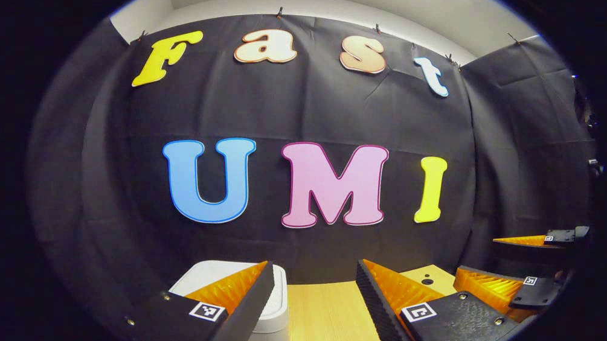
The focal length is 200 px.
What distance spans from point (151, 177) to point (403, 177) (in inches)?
37.43

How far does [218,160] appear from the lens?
1.955 feet

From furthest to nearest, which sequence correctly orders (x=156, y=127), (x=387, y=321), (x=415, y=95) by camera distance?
1. (x=415, y=95)
2. (x=156, y=127)
3. (x=387, y=321)

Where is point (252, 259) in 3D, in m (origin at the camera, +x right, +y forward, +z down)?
(-0.197, 0.630, 0.370)

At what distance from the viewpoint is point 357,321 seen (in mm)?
411

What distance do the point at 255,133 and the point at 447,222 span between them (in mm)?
892

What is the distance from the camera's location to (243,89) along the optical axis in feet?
1.999

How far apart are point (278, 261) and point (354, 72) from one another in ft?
2.823

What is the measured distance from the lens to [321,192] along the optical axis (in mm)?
627

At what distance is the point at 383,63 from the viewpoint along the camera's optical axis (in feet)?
2.107

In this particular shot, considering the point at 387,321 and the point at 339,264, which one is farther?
the point at 339,264

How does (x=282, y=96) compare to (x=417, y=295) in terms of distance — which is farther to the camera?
(x=282, y=96)

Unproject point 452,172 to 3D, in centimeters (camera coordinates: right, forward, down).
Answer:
(63.6, 64.8, -0.4)

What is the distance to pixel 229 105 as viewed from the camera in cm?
60.2

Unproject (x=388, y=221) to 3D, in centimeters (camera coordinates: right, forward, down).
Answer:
(31.7, 64.7, 21.2)

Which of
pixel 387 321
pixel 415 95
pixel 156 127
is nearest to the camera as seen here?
pixel 387 321

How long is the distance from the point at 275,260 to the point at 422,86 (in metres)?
1.011

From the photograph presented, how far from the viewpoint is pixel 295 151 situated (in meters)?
0.621

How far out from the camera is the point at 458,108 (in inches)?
25.48

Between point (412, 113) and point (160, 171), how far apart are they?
98.2cm

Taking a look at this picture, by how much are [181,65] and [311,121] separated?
2.087 ft

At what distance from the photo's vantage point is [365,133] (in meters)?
0.638

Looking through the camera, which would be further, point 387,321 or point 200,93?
point 200,93
